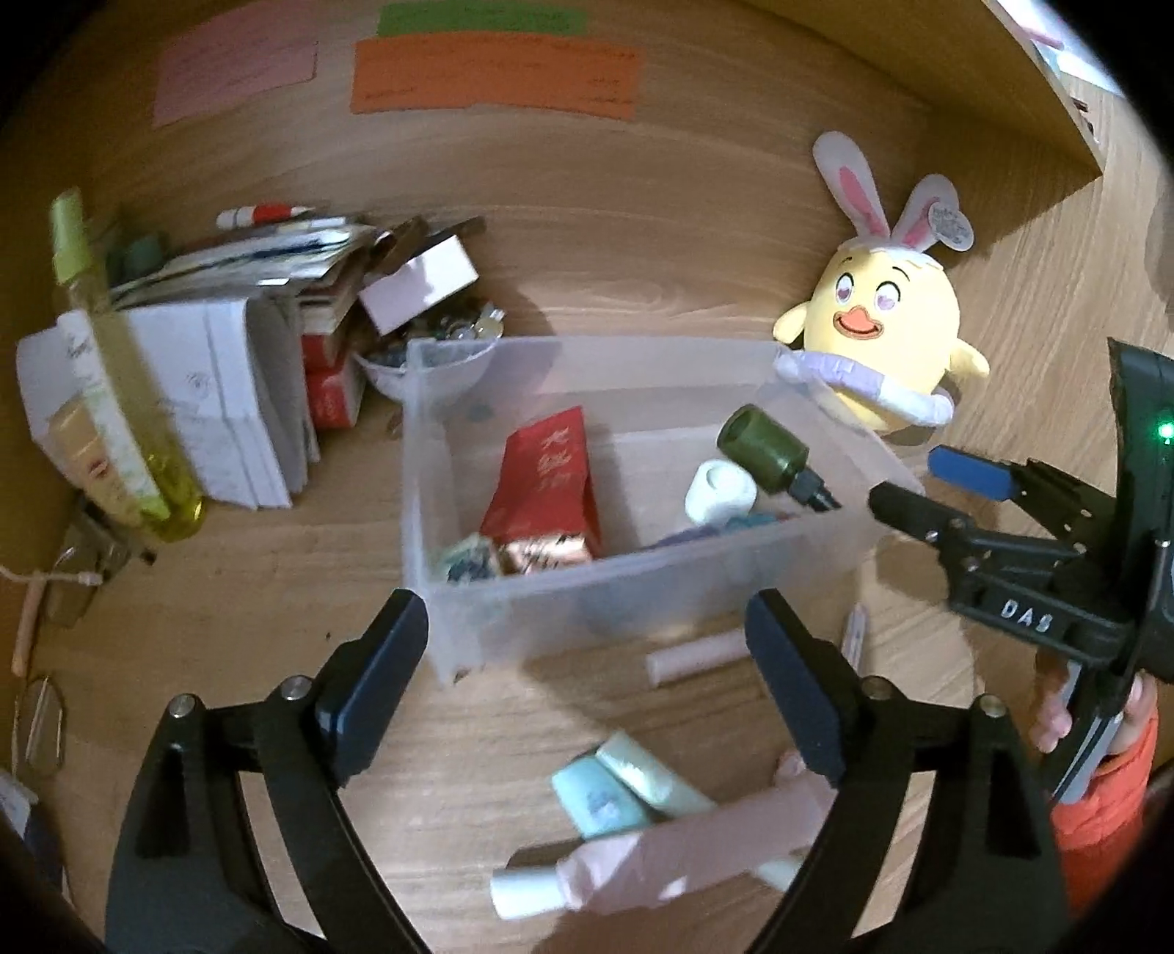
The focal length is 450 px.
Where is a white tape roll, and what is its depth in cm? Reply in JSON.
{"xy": [718, 491], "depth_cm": 25.2}
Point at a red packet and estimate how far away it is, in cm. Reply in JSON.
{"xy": [547, 478], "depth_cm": 23.5}
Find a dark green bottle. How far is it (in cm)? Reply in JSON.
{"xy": [763, 447], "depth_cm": 27.4}
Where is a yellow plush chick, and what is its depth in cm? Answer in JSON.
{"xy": [881, 329], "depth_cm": 29.6}
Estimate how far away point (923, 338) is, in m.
0.281
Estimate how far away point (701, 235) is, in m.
0.345
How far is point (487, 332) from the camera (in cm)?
29.3
